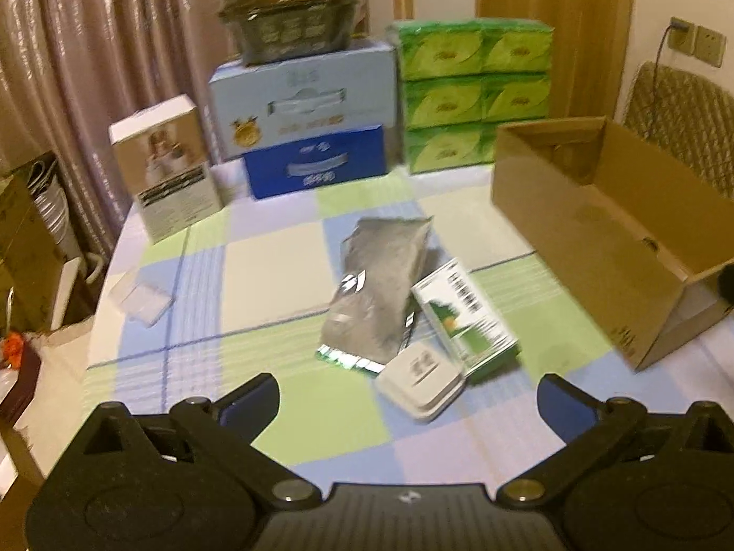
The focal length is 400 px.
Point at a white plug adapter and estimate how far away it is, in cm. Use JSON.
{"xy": [419, 380], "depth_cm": 33.9}
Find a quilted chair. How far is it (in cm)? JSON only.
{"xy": [698, 119], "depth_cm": 69.4}
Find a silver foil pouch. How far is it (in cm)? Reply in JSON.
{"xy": [381, 283], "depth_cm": 38.8}
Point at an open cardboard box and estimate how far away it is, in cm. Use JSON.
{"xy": [614, 230], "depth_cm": 34.6}
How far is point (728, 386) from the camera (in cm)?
33.1
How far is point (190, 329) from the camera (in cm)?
41.6
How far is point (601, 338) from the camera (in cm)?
39.8
